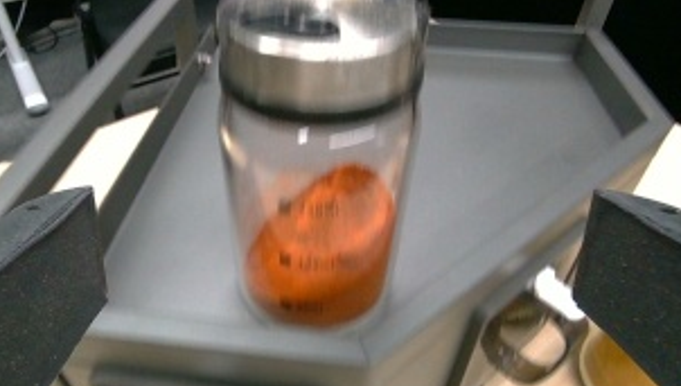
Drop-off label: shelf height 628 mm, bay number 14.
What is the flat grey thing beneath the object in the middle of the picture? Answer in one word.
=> Tray
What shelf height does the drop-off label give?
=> 628 mm
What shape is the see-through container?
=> Roughly cylindrical
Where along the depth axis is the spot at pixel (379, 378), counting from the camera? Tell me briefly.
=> About 15.2 centimetres from the camera.
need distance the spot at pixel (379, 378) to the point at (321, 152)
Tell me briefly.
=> 7.2 centimetres or so.
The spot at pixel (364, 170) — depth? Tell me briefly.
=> Looks like 13.9 centimetres.
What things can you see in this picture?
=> A clear container with a metal lid and orange contents, a grey tray, two dark gripper fingers, and some blurry items in the background.
